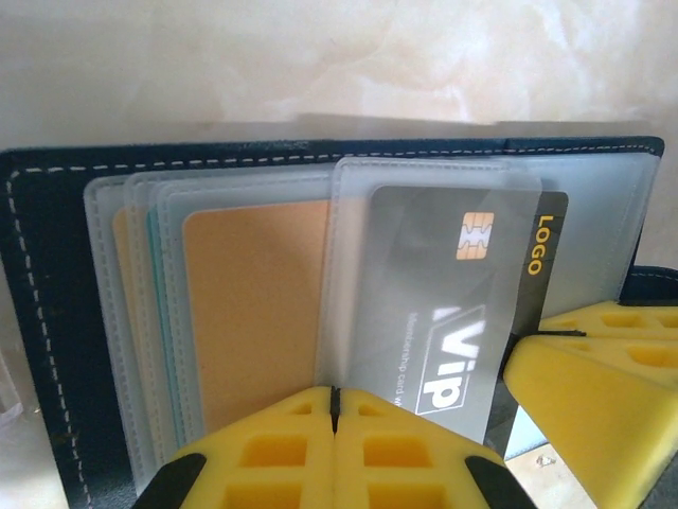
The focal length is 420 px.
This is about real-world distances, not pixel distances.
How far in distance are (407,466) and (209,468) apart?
0.03 metres

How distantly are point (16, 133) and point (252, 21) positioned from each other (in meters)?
0.04

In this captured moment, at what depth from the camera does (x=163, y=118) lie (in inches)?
2.88

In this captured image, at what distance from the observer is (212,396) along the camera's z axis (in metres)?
0.09

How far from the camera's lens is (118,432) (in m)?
0.08

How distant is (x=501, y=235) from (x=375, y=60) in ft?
0.16

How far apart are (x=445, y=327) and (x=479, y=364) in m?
0.02

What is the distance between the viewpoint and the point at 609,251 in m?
0.12

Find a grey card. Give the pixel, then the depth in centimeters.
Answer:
[445, 276], 9.5 centimeters

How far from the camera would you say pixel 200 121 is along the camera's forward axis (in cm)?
7.6

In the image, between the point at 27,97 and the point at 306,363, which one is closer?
the point at 27,97

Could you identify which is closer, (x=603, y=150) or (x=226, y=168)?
(x=226, y=168)

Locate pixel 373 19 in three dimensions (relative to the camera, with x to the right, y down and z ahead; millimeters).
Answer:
(8, -47, 82)

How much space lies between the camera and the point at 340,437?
6.9 cm

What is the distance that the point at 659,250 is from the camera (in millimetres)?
144

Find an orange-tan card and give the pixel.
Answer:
(253, 318)

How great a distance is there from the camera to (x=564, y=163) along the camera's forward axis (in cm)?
10.2

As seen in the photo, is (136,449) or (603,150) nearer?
(136,449)

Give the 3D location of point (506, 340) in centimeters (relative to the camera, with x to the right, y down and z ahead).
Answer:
(4.6, 2.2, 10.9)
